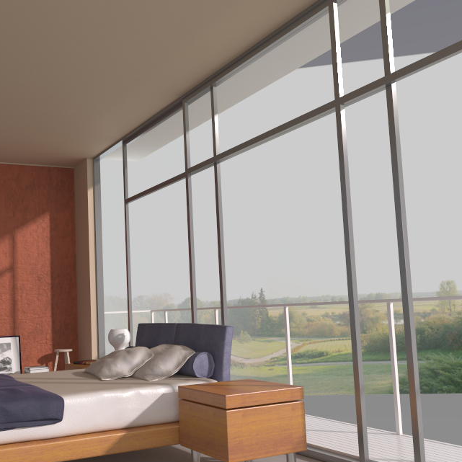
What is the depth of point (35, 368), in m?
8.19
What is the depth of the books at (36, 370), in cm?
819.1
